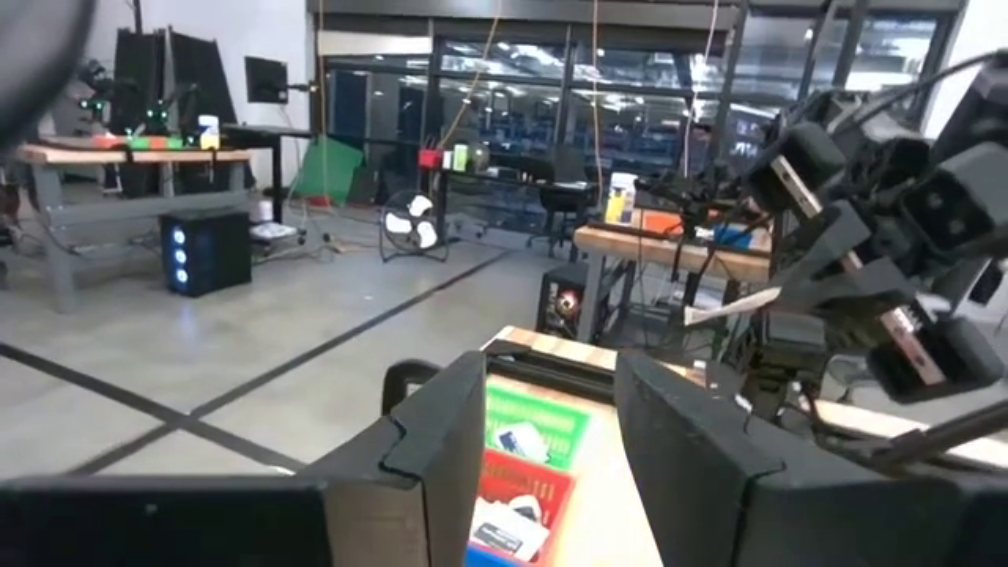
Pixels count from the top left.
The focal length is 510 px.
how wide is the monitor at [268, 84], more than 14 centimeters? yes
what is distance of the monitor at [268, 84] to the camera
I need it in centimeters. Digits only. 379.7
